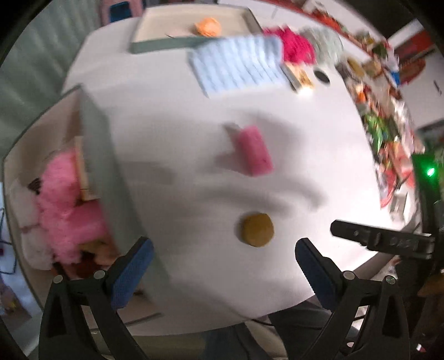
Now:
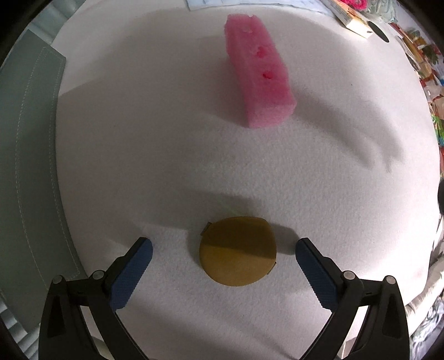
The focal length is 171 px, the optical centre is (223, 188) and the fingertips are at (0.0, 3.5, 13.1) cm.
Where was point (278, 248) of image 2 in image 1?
[275, 227]
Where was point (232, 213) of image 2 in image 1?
[251, 212]
